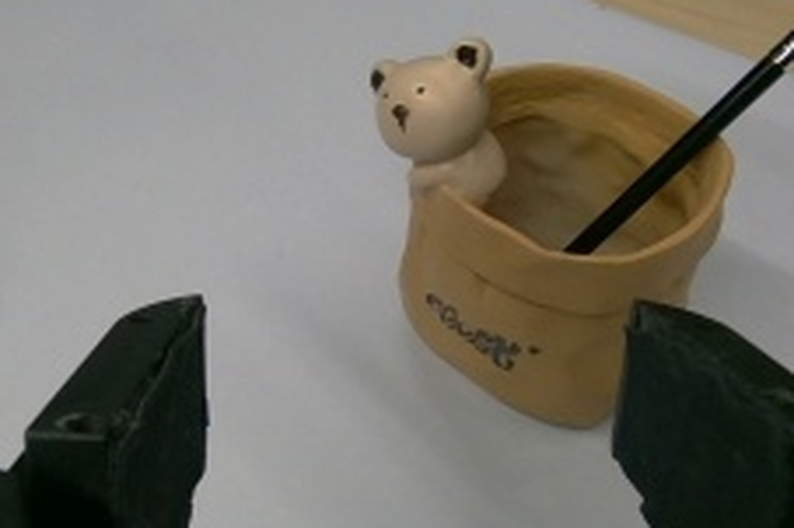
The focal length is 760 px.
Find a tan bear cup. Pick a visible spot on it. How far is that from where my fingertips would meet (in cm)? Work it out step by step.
Where the fingertips would meet: at (397, 352), depth ≈ 11.2 cm
Tan bear cup: at (515, 305), depth ≈ 18.8 cm
Ahead = object depth − fingertip depth = 18.8 − 11.2 = 7.6 cm
Right of the fingertips ≈ 3.6 cm
Down from the fingertips ≈ -0.6 cm
Straight-line distance = √(ahead² + right² + down²) = √(7.6² + 3.6² + (-0.6)²) = 8.4 cm
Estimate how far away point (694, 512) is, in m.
0.083
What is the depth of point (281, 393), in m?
0.245
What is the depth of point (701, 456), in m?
0.081
